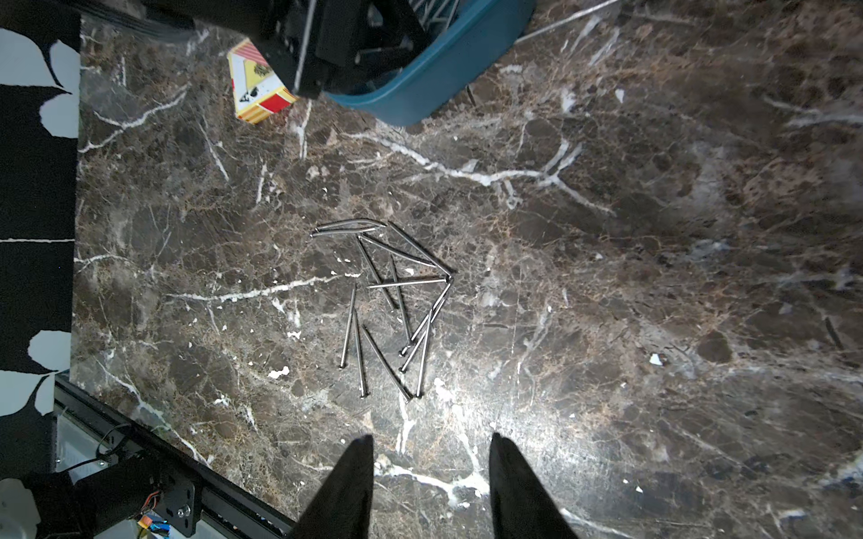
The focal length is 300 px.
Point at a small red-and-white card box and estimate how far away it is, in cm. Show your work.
Position in the image: (259, 93)
Endpoints: (228, 61), (272, 114)
Span in the image = √((272 − 228)² + (114 − 61)²) = 69 px
True span ≈ 6.8 cm
Depth = focal length × true span / span in the image = 300 × 6.8 / 69 = 29.6 cm
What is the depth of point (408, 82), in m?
0.181
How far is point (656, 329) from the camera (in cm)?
18.7
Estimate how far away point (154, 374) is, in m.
0.405
